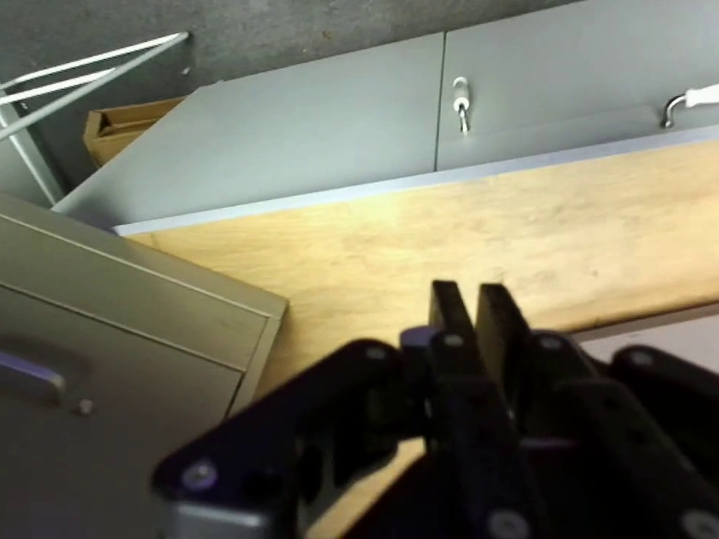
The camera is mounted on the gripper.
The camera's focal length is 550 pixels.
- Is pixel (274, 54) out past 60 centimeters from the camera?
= yes
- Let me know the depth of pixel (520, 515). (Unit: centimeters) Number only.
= 6.8
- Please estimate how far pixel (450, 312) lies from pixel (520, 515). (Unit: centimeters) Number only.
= 8.3
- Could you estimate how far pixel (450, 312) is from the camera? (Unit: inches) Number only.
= 5.9
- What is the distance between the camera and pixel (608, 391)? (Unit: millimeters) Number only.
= 101
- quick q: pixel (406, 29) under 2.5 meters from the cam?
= yes
